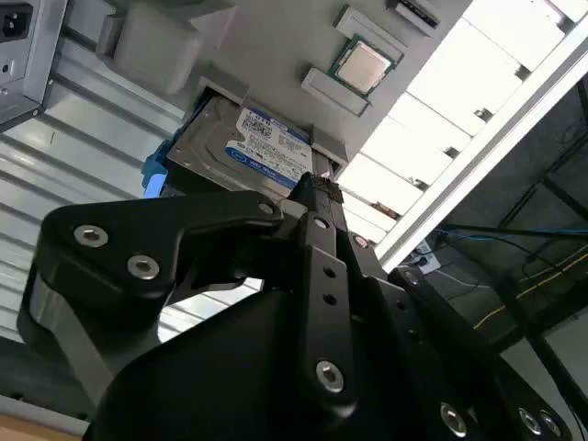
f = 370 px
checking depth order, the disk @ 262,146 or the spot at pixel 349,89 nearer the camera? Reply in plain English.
Depth-wise, of the disk @ 262,146 and the spot at pixel 349,89, the nearer is the disk @ 262,146.

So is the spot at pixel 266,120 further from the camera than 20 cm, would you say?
yes

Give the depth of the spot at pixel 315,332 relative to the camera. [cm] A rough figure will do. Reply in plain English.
The z-distance from the camera to the spot at pixel 315,332 is 7 cm.

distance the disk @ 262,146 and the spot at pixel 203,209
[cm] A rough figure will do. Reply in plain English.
The disk @ 262,146 and the spot at pixel 203,209 are 14 cm apart.

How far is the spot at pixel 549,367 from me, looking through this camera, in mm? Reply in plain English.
The spot at pixel 549,367 lies at roughly 963 mm from the camera.

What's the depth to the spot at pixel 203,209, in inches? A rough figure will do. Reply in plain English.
Relative to the camera, the spot at pixel 203,209 sits at a depth of 4 in.

